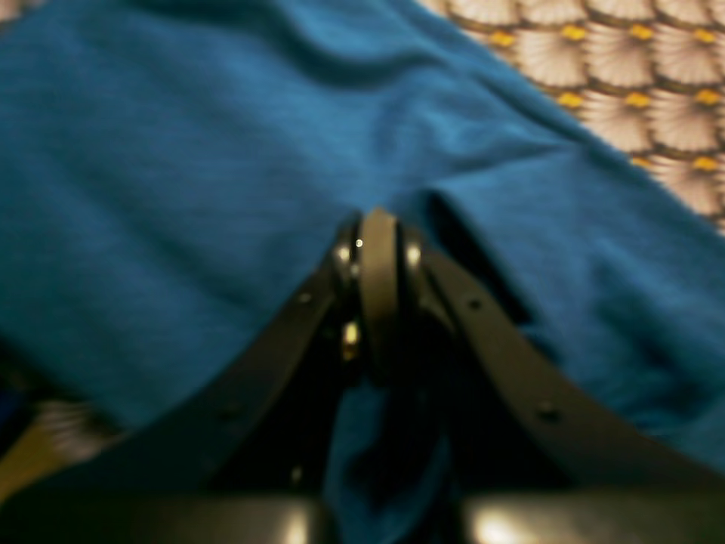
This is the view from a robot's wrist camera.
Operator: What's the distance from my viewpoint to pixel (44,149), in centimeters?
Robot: It's 13.1 cm away.
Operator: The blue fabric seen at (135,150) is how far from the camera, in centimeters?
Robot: Approximately 13.3 cm.
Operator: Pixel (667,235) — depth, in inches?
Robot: Somewhere near 6.0 in.
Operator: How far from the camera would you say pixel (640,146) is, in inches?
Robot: Somewhere near 6.2 in.
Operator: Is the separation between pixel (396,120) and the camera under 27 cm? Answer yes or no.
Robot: yes
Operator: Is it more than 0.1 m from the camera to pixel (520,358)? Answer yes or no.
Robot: no
